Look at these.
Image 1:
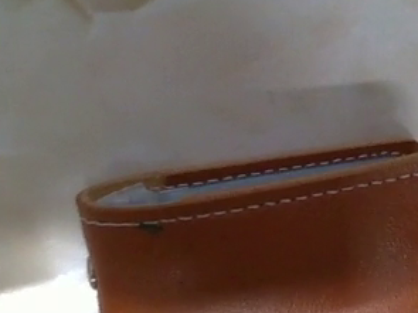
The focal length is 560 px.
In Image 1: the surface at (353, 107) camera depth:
0.119 m
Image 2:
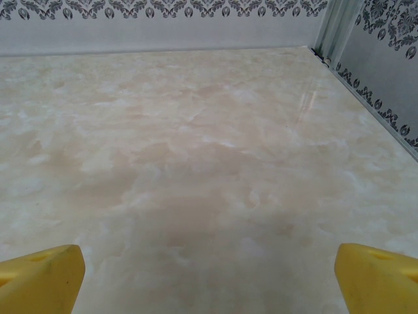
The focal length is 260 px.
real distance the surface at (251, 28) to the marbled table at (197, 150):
0.291 m
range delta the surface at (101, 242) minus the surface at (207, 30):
-0.237 m
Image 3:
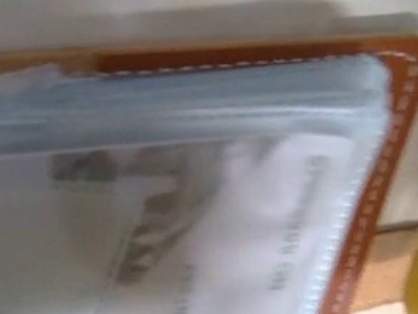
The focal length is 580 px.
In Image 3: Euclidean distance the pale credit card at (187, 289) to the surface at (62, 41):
0.048 m
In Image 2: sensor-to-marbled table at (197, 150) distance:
0.250 m
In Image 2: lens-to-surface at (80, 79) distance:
0.337 m
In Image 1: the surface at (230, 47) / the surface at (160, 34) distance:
0.014 m
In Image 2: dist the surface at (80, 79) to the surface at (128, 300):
0.289 m
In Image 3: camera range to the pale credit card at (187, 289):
0.098 m
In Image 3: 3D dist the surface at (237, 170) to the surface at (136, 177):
0.017 m
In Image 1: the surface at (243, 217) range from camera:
0.099 m
